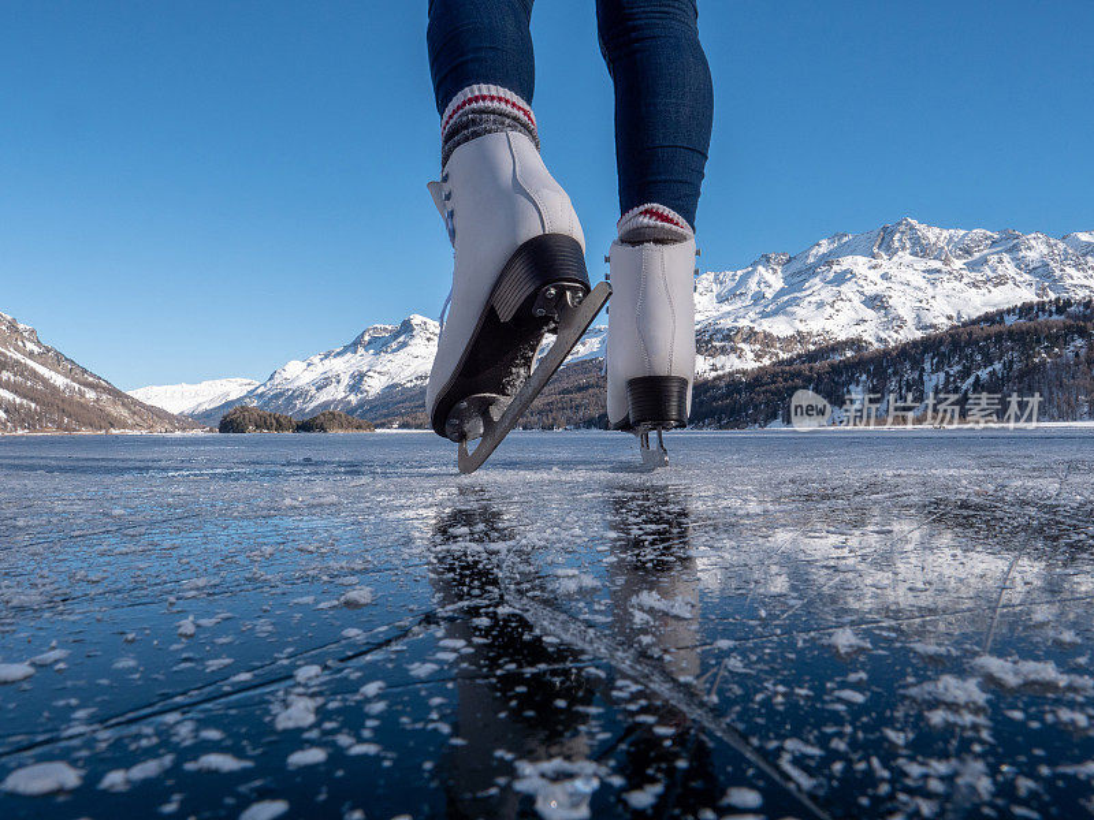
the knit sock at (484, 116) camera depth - 59.9 cm.
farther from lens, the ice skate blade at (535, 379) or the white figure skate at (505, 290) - The ice skate blade.
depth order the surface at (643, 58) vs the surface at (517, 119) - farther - The surface at (643, 58).
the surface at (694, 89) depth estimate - 73.0 cm.
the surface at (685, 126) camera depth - 73.7 cm.
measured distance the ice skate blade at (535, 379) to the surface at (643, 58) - 31.6 cm.
